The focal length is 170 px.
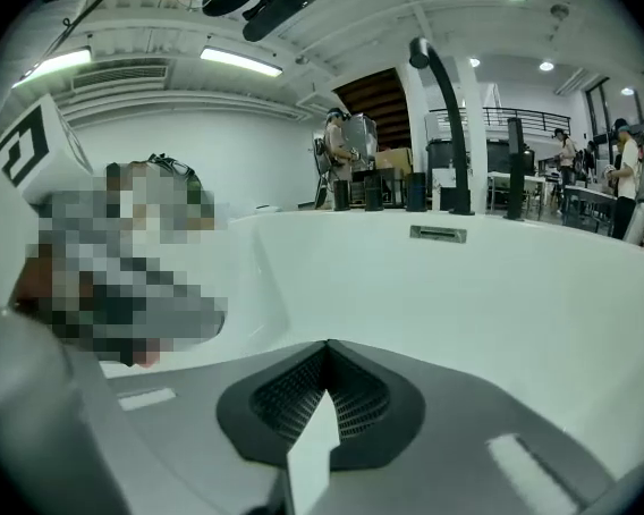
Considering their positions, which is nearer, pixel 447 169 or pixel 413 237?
pixel 413 237

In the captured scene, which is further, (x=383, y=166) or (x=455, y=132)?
(x=383, y=166)

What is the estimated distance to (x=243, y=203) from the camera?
321.9 centimetres

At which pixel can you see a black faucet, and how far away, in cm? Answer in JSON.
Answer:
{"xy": [458, 132], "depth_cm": 22.9}

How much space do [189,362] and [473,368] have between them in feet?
2.768

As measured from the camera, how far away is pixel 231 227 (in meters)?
0.674

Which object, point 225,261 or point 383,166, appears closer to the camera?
point 225,261

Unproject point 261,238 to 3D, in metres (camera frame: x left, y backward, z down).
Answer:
(0.262, -0.720, -0.081)

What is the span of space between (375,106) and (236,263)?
4.178 meters

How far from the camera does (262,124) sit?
3.103 meters

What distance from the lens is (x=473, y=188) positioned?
1.464 m

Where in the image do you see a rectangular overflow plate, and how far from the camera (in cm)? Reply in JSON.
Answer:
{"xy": [438, 235], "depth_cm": 29.3}

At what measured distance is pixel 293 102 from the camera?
2913 millimetres

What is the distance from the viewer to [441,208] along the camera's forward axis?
1731 millimetres

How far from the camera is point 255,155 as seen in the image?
10.462 ft

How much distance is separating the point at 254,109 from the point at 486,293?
4251 millimetres

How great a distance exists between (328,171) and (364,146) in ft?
5.102

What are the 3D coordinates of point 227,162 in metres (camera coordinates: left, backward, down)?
(1.811, -2.829, -1.805)

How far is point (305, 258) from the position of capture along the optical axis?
55.7 centimetres
